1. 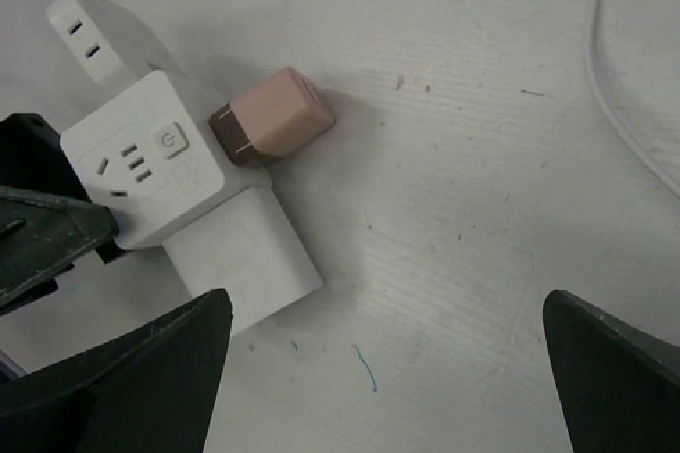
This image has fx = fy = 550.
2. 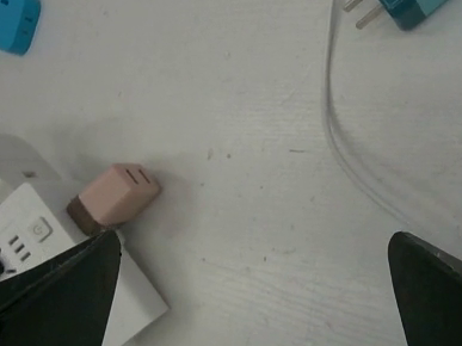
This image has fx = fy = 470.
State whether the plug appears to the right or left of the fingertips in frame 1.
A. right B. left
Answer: B
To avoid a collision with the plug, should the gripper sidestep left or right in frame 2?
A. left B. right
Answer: B
